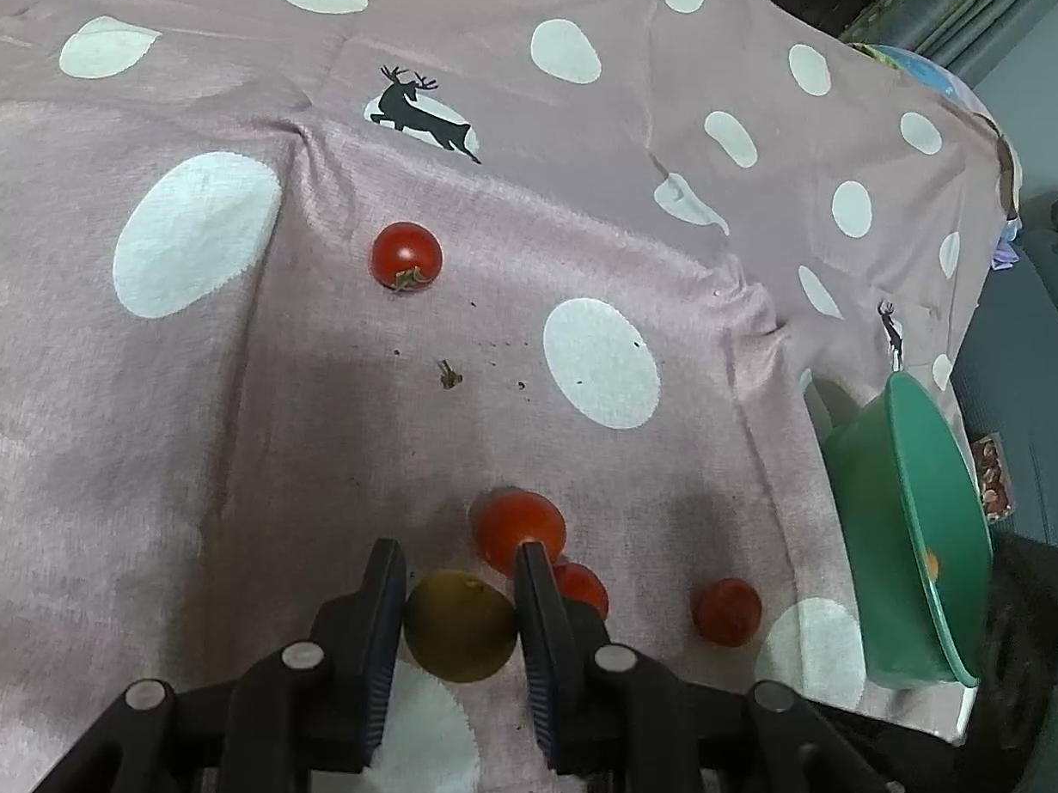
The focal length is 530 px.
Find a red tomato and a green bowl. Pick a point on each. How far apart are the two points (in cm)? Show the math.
Red tomato: pixel (404, 260), depth ≈ 19.2 cm
Green bowl: pixel (905, 497), depth ≈ 18.0 cm
Difference across the image ≈ 24.7 cm
Depth difference = 19.2 − 18.0 = 1.2 cm
Total distance = √(difference across the image² + depth difference²) = √(24.7² + 1.2²) = 24.7 cm
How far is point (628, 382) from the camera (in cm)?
24.0
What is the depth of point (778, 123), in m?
0.433
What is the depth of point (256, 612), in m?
0.133
